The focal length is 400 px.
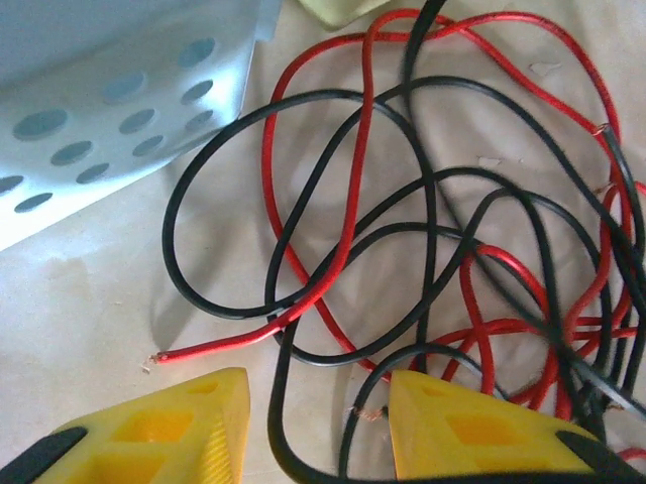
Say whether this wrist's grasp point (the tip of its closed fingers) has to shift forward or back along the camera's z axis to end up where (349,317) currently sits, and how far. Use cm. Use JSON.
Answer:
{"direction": "forward", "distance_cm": 3.6}

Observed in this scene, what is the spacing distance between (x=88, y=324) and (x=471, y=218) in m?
0.129

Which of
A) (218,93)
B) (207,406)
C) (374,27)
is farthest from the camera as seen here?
(374,27)

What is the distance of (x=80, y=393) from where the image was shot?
0.358 feet

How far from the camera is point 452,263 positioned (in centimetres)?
13.1

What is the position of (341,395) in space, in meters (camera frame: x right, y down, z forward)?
(0.008, 0.047, 0.125)

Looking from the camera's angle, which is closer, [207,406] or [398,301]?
[207,406]

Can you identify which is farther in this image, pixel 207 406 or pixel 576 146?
pixel 576 146

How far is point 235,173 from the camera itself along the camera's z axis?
128 millimetres

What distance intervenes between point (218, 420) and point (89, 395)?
0.063m

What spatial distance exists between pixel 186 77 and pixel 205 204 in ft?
0.167

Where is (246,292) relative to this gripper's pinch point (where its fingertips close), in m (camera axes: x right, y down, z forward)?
(-0.022, -0.020, 0.030)

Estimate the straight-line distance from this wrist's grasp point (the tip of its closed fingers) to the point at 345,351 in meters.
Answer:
0.034

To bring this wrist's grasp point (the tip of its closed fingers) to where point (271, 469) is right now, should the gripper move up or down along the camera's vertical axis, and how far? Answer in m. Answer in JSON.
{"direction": "down", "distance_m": 0.032}

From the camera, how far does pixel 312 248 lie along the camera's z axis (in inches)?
5.12

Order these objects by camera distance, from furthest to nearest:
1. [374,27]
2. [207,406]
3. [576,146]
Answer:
1. [576,146]
2. [374,27]
3. [207,406]

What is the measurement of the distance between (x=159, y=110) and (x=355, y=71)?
0.272 feet

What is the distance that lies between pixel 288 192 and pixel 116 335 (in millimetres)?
67

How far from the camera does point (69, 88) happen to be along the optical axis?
61 mm

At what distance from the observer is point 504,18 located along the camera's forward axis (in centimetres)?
15.8

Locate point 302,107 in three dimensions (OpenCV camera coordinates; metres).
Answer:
(-0.005, -0.048, 0.137)

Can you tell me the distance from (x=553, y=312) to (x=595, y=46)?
12.3cm

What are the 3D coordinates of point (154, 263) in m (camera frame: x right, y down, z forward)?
(-0.048, 0.005, 0.119)

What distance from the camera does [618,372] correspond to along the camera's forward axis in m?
0.143

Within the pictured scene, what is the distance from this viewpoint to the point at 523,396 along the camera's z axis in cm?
13.6

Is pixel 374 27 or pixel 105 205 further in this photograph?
pixel 374 27

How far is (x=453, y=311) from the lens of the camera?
0.138 m
